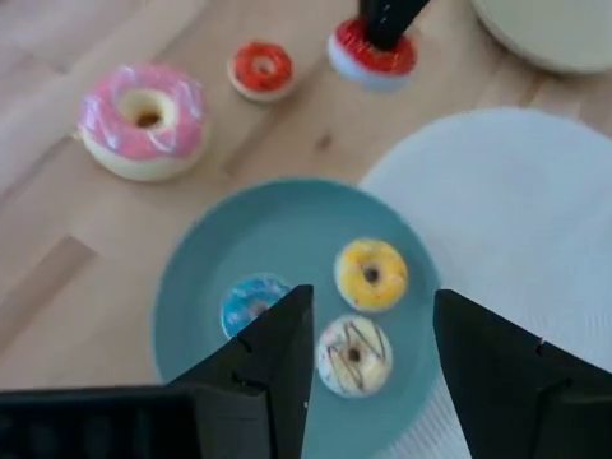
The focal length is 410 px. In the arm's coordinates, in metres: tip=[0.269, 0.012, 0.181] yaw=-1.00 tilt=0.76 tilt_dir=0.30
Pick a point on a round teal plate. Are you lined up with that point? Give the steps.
Round teal plate: at (278, 230)
Going straight down, the gripper lands at: (288, 361)
Gap right in the picture ≈ -0.013 m
Gap up in the picture ≈ 0.090 m
Picture right, in the arm's axes = (cos(yaw), sin(yaw)) = (cos(-1.00), sin(-1.00)) = (0.540, -0.841)
Picture up, in the arm's axes = (-sin(yaw), cos(yaw)) = (0.841, 0.540)
Move = gap right * picture right + gap up * picture up = -0.013 * (0.540, -0.841) + 0.090 * (0.841, 0.540) = (0.069, 0.060) m
Target = tip + move = (0.269, 0.012) + (0.069, 0.060) = (0.338, 0.072) m
Length of the move = sqrt(0.069^2 + 0.060^2) = 0.091 m
Lined up (within 0.02 m)? 0.091 >= 0.02, so no
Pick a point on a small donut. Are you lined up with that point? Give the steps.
Small donut: at (144, 116)
Going straight down, the gripper lands at: (288, 361)
Gap right in the picture ≈ -0.112 m
Gap up in the picture ≈ 0.160 m
Picture right, in the arm's axes = (cos(yaw), sin(yaw)) = (cos(-1.00), sin(-1.00)) = (0.540, -0.841)
Picture up, in the arm's axes = (-sin(yaw), cos(yaw)) = (0.841, 0.540)
Move = gap right * picture right + gap up * picture up = -0.112 * (0.540, -0.841) + 0.160 * (0.841, 0.540) = (0.074, 0.181) m
Target = tip + move = (0.269, 0.012) + (0.074, 0.181) = (0.343, 0.193) m
Length of the move = sqrt(0.074^2 + 0.181^2) = 0.196 m
Lined up (within 0.02 m)? 0.196 >= 0.02, so no
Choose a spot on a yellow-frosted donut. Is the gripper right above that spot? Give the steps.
Yellow-frosted donut: at (369, 268)
Going straight down, the gripper lands at: (288, 361)
Gap right in the picture ≈ 0.048 m
Gap up in the picture ≈ 0.060 m
Picture right, in the arm's axes = (cos(yaw), sin(yaw)) = (cos(-1.00), sin(-1.00)) = (0.540, -0.841)
Picture up, in the arm's axes = (-sin(yaw), cos(yaw)) = (0.841, 0.540)
Move = gap right * picture right + gap up * picture up = 0.048 * (0.540, -0.841) + 0.060 * (0.841, 0.540) = (0.076, -0.008) m
Target = tip + move = (0.269, 0.012) + (0.076, -0.008) = (0.345, 0.004) m
Length of the move = sqrt(0.076^2 + (-0.008)^2) = 0.076 m
Lined up (within 0.02 m)? 0.076 >= 0.02, so no
